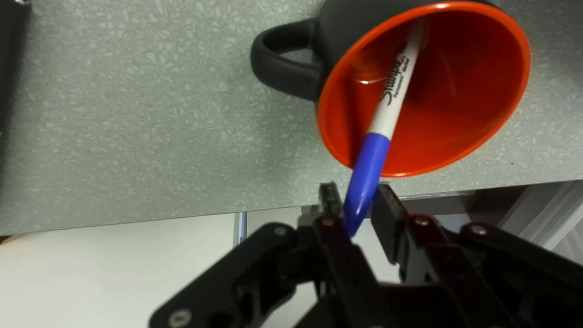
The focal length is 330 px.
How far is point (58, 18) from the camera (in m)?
0.190
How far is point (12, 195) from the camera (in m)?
0.288
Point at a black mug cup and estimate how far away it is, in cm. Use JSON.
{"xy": [472, 67], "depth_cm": 15.8}
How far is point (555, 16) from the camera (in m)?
0.206
